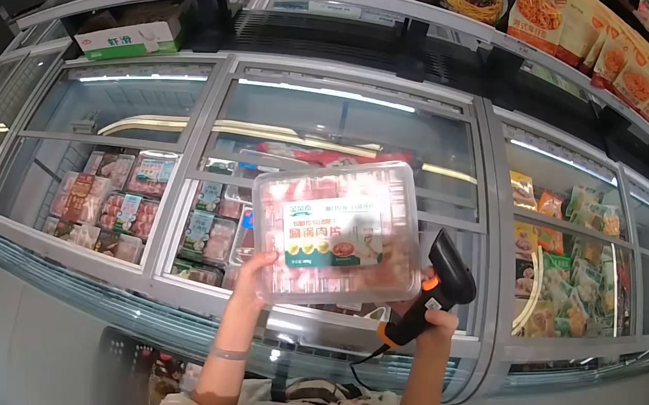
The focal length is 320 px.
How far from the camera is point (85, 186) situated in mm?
895

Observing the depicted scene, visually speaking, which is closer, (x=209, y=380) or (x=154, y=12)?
(x=209, y=380)

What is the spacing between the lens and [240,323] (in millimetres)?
414

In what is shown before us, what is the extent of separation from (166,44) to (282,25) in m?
0.360

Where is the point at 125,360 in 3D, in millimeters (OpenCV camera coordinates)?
(-727, 602, 910)

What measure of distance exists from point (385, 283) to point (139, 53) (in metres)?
0.954

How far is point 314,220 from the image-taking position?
15.92 inches

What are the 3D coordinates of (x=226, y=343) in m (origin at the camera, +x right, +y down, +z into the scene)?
(-0.133, 0.199, 0.401)

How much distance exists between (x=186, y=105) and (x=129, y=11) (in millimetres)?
432

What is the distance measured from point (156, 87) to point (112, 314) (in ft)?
2.431

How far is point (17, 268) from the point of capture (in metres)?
0.649

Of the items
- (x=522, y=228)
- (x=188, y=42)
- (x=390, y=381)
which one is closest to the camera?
(x=390, y=381)

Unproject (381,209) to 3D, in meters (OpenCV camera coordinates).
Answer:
(0.071, 0.008, 0.394)

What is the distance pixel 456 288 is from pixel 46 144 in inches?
50.09

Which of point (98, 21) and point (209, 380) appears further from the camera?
point (98, 21)

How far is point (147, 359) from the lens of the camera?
3.398ft

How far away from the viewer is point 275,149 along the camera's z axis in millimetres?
1034

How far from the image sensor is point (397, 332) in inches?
16.06

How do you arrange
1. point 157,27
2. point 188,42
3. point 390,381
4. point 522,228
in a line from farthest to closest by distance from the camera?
point 522,228
point 188,42
point 157,27
point 390,381

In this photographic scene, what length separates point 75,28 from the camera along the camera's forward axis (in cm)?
73.9

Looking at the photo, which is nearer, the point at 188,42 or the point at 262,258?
the point at 262,258

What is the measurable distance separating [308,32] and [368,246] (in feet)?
2.451

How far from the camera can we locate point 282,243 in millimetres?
408
